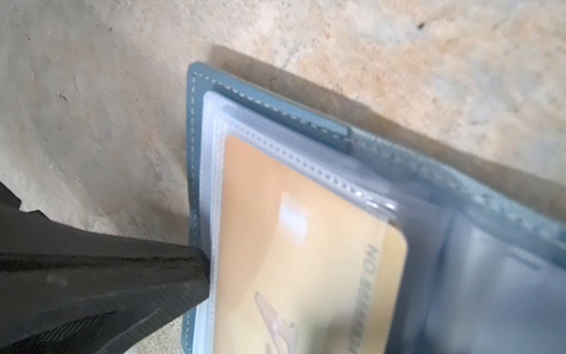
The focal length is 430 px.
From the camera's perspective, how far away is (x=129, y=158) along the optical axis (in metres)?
0.179

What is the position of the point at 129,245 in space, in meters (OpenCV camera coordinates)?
(-0.042, 0.017, 0.127)

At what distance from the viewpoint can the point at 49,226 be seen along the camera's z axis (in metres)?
0.125

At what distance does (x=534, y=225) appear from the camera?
69 mm

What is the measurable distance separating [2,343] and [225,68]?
0.085 metres

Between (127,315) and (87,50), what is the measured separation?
0.109 metres

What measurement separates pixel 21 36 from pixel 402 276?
24.6cm

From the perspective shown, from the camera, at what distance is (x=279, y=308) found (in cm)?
10.6

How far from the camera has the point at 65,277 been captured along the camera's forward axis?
4.67 inches

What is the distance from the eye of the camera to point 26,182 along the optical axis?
0.921 ft

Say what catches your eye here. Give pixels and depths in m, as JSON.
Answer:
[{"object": "gold credit card", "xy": [296, 257], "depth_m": 0.099}]

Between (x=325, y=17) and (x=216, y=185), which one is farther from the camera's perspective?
(x=216, y=185)

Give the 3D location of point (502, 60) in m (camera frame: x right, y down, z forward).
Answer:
(0.039, -0.019, 0.071)

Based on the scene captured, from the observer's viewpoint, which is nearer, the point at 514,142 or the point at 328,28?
the point at 514,142

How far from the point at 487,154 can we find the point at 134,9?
131mm

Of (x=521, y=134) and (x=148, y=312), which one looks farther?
(x=148, y=312)

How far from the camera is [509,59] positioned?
7.0 centimetres

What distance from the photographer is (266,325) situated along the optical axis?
0.112 meters
